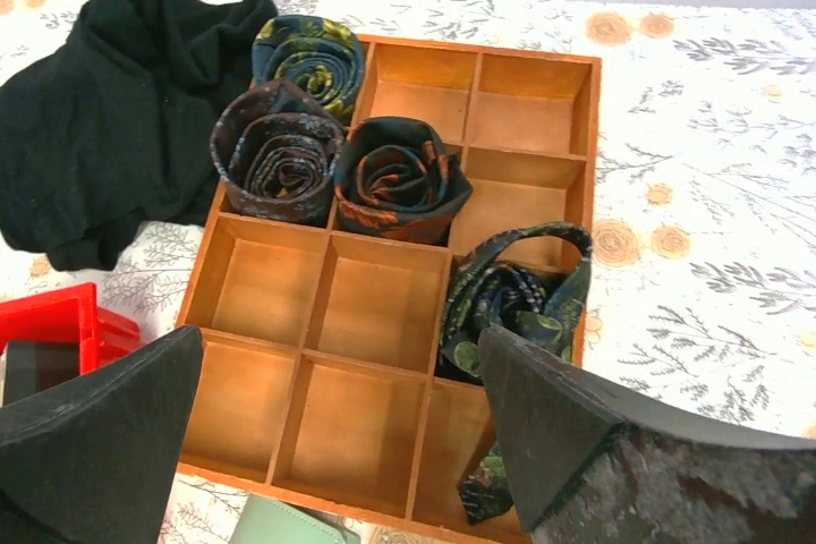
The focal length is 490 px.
What is the distance that the fingertips are from the red plastic bin at x=59, y=316? [cm] No need to be exact. 26 cm
